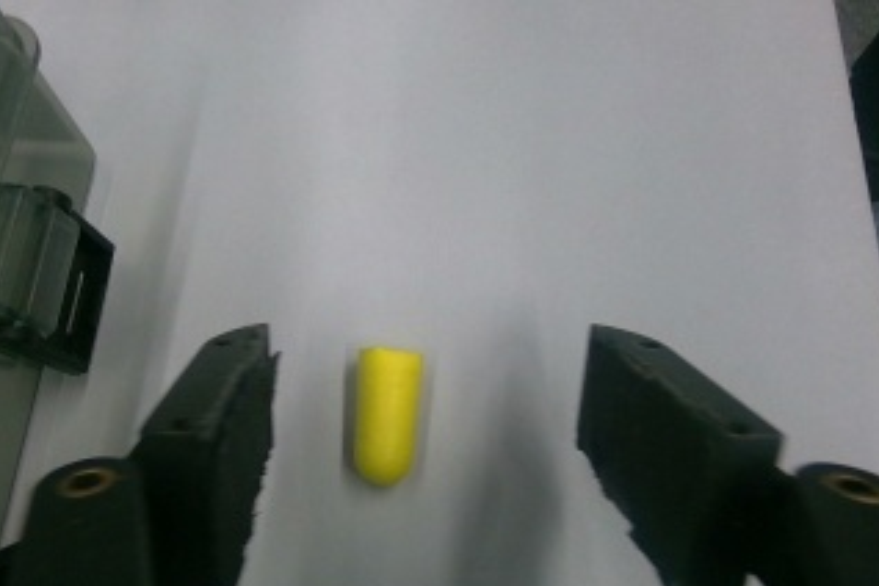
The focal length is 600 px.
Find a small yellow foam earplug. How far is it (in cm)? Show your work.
Location: (391, 371)
Endpoints: (385, 485), (390, 350)
Apparent size = √((390 - 385)² + (485 - 350)²) = 135 px
Actual size ≈ 2.4 cm
Depth = focal length · actual size / apparent size = 600 · 2.4 / 135 = 10.7 cm
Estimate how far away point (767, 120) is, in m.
0.139
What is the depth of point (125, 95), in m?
0.137
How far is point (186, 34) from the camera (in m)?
0.142
